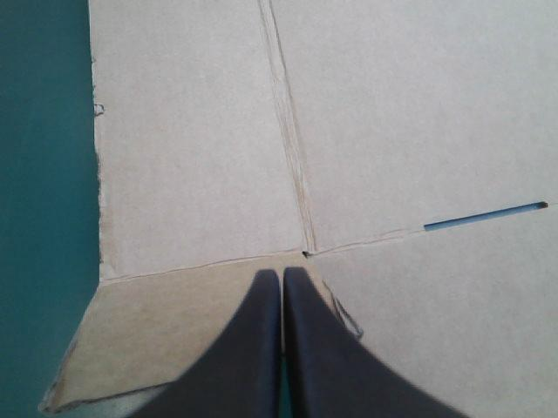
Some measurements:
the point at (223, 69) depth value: 25 centimetres
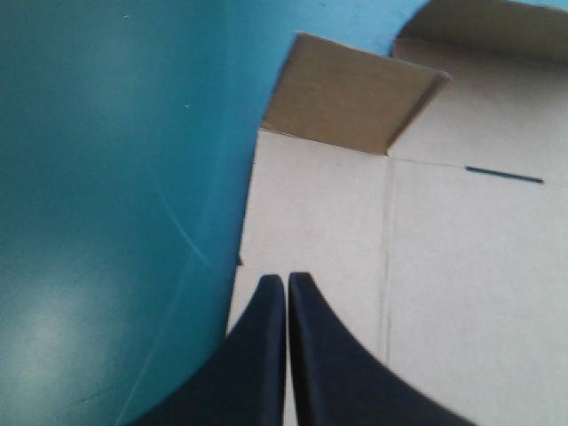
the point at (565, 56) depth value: 35 centimetres
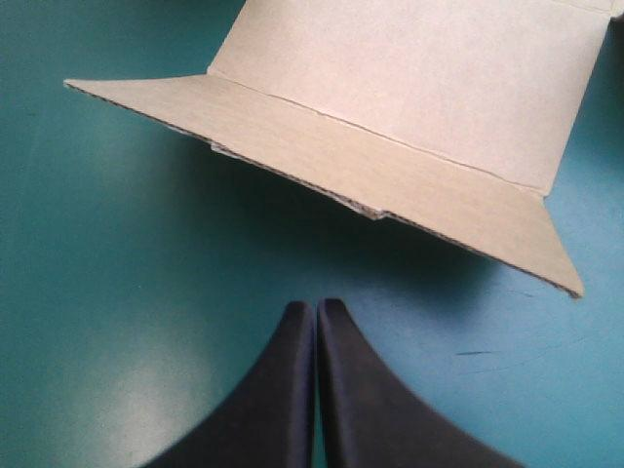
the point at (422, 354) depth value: 20 centimetres
